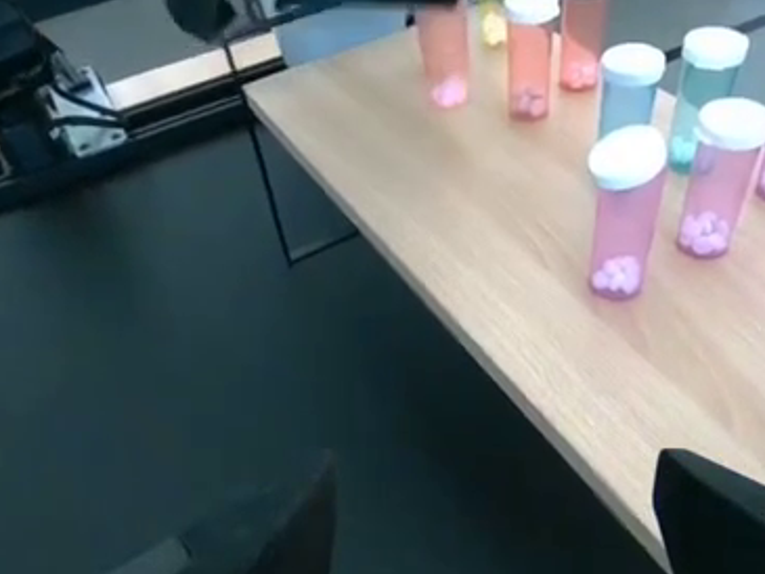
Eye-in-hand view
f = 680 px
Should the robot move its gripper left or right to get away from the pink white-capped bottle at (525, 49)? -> Left.
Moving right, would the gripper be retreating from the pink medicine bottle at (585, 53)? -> Nope.
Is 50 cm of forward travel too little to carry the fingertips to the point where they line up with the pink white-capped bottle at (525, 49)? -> Nope.
